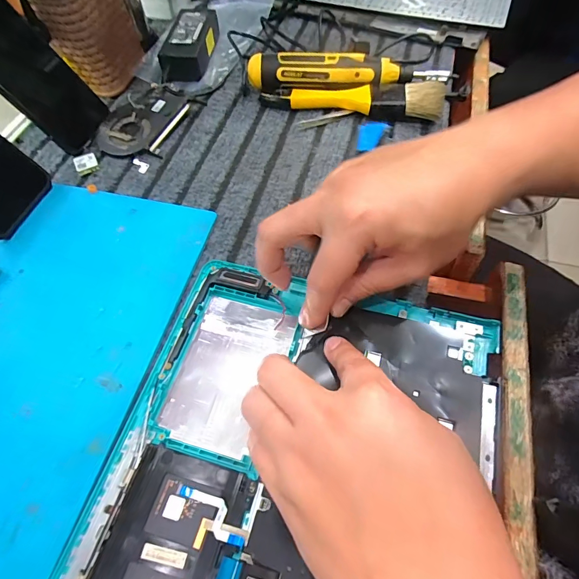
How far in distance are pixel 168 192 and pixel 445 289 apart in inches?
10.60

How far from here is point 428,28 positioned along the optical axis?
48.9 cm

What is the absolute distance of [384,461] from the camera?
0.16 metres

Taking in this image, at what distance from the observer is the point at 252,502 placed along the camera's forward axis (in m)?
0.23

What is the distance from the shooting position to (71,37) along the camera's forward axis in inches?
15.51

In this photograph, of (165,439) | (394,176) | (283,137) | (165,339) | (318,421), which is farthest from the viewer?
(283,137)

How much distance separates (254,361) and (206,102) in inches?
12.39

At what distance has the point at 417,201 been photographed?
0.22 metres

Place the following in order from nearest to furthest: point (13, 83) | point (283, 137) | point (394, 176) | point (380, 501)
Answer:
point (380, 501), point (394, 176), point (283, 137), point (13, 83)

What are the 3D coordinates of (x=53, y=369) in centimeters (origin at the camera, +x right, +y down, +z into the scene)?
(-17.0, 5.7, 27.7)

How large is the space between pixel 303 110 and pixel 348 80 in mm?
58

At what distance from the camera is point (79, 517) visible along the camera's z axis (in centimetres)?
22.9

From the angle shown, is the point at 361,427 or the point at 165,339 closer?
the point at 361,427

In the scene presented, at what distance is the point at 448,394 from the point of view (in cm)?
25.8

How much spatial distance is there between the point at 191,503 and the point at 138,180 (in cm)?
29.3

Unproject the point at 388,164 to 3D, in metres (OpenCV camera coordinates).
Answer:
(0.058, -0.074, 0.227)

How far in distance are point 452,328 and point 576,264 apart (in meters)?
1.19

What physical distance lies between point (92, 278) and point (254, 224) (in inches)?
5.58

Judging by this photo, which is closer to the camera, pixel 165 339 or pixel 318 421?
pixel 318 421

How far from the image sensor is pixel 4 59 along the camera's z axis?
676mm

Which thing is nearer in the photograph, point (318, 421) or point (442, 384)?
point (318, 421)

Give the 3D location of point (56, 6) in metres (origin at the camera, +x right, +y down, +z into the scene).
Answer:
(-0.223, -0.271, 0.367)

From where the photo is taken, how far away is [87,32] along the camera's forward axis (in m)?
0.39
